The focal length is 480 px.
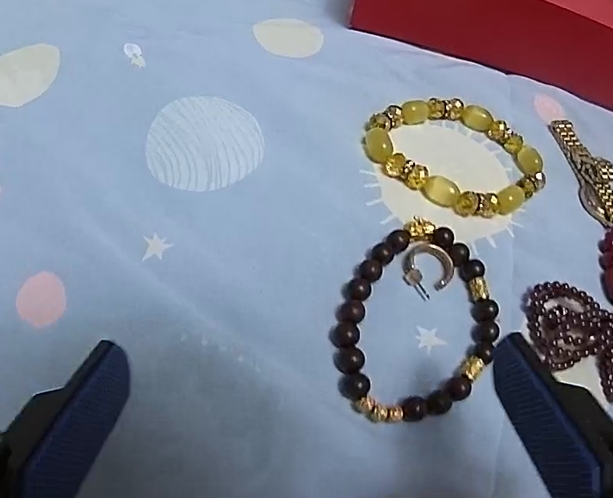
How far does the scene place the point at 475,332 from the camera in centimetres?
15.2

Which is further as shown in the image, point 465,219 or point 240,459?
point 465,219

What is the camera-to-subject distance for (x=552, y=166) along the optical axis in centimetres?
19.7

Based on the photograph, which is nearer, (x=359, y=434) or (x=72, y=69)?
(x=359, y=434)

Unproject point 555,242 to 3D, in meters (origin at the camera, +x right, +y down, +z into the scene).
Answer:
(0.101, -0.001, 0.176)

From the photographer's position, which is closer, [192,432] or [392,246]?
[192,432]

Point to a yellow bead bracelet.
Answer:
(388, 148)

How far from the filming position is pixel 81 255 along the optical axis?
14.7 centimetres

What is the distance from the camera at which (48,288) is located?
0.457 feet

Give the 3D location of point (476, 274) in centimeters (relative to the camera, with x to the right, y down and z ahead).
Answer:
(5.9, 1.0, 16.0)

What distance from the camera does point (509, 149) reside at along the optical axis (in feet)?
0.645

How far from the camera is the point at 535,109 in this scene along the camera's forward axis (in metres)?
0.215

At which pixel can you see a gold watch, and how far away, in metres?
(593, 173), 0.191 metres

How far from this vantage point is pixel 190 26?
0.695 feet

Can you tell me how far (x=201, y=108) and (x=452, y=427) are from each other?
0.494ft

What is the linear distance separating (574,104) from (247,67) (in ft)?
0.572

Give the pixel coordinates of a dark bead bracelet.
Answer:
(352,333)

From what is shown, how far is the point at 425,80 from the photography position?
0.212 metres

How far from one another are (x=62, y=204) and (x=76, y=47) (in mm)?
93

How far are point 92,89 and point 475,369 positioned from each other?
0.186 metres
